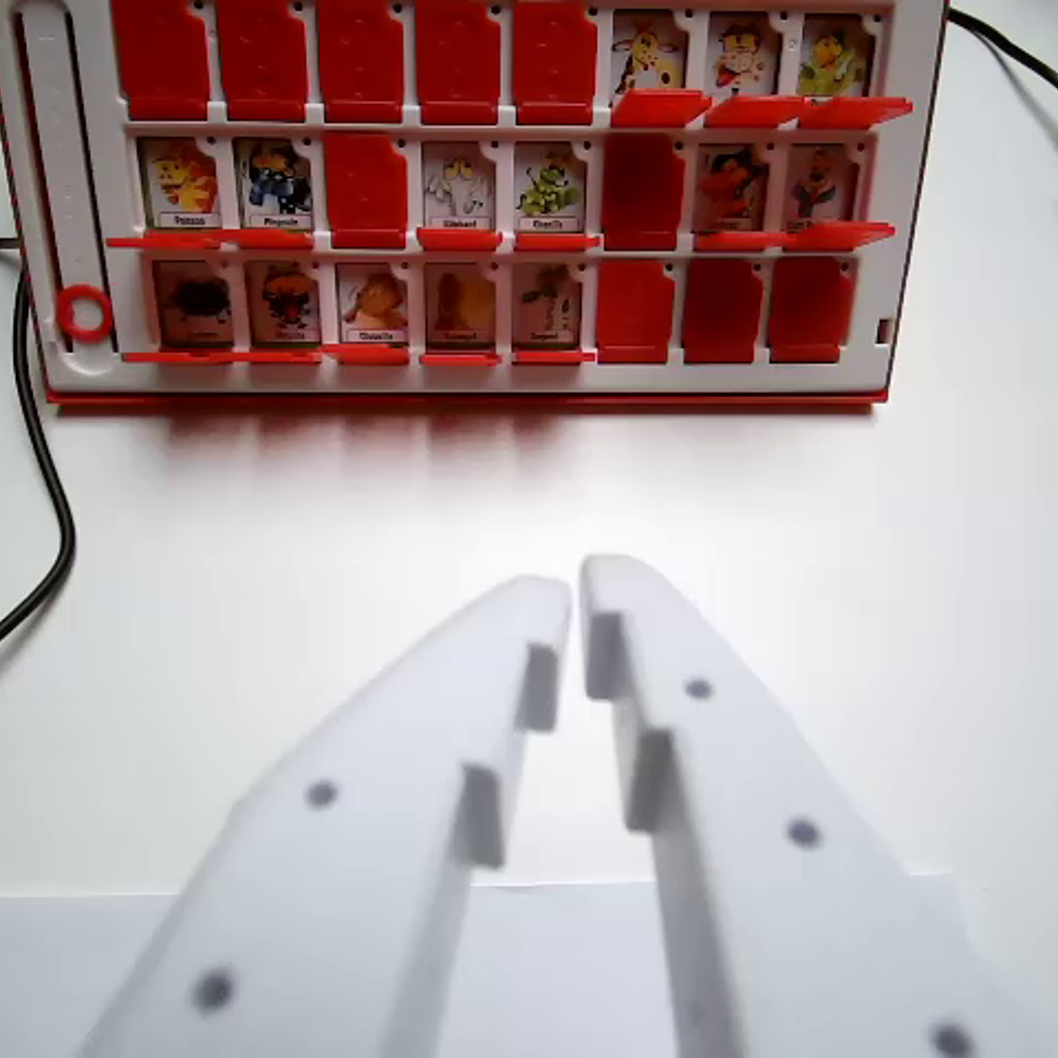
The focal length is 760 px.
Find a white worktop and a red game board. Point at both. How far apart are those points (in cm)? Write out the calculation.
White worktop: at (929, 508), depth ≈ 27.3 cm
Red game board: at (466, 199), depth ≈ 26.5 cm
Difference in the image plane ≈ 19.6 cm
Depth difference = 27.3 - 26.5 = 0.8 cm
Total distance = sqrt(difference in the image plane^2 + depth difference^2) = sqrt(19.6^2 + 0.8^2) = 19.6 cm
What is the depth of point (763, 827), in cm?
6.1
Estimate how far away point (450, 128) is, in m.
0.25
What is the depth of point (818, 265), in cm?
26.9
